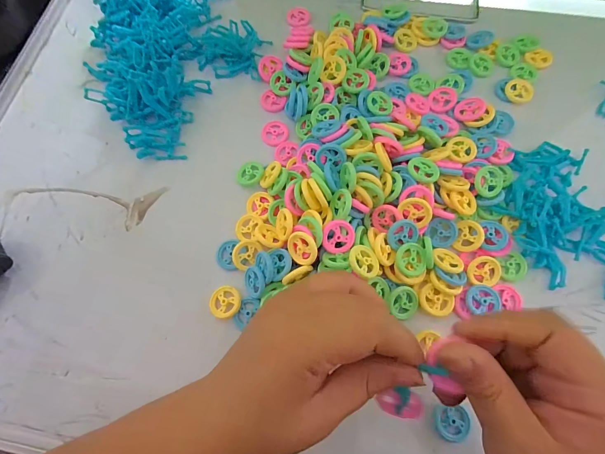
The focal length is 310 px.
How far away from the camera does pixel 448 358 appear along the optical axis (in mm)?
150

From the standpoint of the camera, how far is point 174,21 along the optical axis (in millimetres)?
373

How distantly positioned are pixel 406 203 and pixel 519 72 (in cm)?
24.0

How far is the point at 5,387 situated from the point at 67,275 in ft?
0.339

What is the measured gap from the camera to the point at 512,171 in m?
0.316

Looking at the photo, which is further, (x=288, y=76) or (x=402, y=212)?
(x=288, y=76)

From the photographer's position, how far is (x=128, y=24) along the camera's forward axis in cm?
35.6

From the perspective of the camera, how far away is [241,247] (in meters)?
0.291

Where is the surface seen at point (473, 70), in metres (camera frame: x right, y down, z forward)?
(0.199, -0.182, 0.357)

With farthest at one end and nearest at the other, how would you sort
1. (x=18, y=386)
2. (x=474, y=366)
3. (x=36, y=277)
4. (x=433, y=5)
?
(x=433, y=5)
(x=36, y=277)
(x=18, y=386)
(x=474, y=366)

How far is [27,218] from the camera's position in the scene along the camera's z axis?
321 mm

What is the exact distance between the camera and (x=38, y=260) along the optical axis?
1.007ft

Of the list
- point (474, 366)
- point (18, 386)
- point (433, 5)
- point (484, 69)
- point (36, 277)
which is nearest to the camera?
point (474, 366)

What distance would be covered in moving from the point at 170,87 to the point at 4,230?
8.89 inches

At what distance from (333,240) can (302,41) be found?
25.3 cm

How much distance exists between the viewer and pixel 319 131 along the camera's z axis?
0.307 m

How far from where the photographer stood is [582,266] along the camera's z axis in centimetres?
28.6

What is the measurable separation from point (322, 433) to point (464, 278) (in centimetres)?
19.2

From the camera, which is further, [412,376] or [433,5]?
[433,5]

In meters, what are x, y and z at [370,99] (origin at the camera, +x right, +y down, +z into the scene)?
(0.074, -0.137, 0.331)

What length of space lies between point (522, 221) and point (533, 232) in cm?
1.3

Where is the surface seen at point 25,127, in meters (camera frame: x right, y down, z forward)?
(-0.321, -0.115, 0.356)

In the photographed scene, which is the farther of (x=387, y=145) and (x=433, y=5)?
(x=433, y=5)
